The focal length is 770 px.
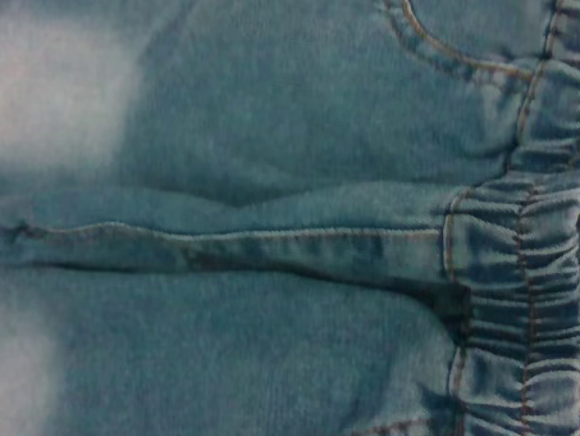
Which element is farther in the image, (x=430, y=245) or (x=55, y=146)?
(x=55, y=146)

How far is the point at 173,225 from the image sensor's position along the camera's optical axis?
1.077 ft

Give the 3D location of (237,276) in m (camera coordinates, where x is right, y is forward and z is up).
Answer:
(-0.021, 0.305, -0.023)

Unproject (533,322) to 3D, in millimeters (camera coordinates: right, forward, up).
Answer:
(77, 245, -33)

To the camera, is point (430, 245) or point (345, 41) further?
point (345, 41)

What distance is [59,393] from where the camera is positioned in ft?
1.16

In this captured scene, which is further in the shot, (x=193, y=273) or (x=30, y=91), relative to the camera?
(x=30, y=91)

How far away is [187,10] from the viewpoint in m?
0.40

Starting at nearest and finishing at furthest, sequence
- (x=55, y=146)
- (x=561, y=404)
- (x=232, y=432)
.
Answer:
(x=561, y=404) < (x=232, y=432) < (x=55, y=146)

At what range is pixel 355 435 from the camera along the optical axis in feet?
0.85

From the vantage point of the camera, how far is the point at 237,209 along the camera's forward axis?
309 mm

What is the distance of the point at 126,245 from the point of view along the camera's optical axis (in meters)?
0.35

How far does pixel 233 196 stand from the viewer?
13.25 inches

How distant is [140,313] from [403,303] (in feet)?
0.40

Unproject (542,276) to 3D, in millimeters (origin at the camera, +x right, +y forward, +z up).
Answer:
(79, 240, -18)

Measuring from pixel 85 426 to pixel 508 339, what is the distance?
0.625 feet

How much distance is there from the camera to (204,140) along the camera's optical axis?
0.36 meters

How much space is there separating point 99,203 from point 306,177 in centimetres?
9.8

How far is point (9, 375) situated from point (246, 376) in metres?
0.14

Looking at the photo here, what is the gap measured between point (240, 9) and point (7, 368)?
0.672 feet

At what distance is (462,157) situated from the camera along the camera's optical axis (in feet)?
0.94

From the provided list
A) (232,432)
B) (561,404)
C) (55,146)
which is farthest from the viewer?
(55,146)

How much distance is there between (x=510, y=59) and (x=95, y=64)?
23.2 centimetres
